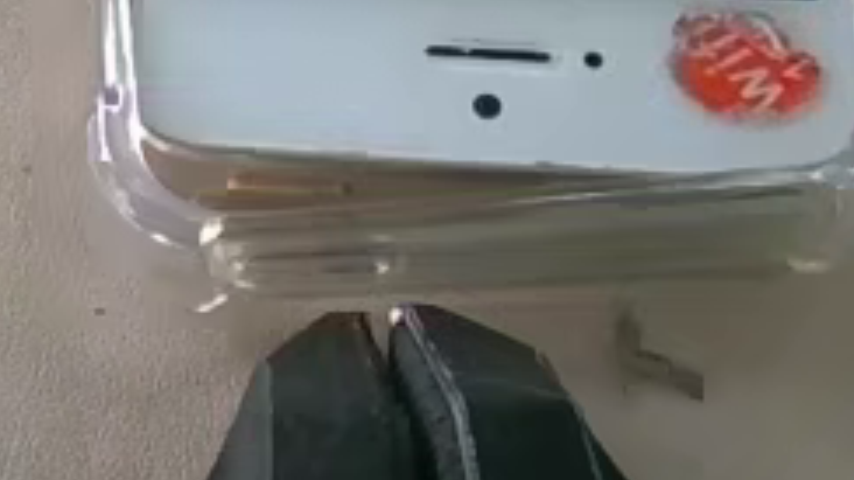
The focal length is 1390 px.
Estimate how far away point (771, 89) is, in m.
0.10
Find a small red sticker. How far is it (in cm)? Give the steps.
Location: (747, 64)
Edge pixels: (673, 70), (820, 70)
Size in the image = 820 - 673 = 147 px
True size ~ 1.1 cm
Depth = focal length * true size / size in the image = 1390 * 1.1 / 147 = 10.4 cm
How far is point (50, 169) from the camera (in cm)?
11.6
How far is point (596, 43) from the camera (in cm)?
10.4
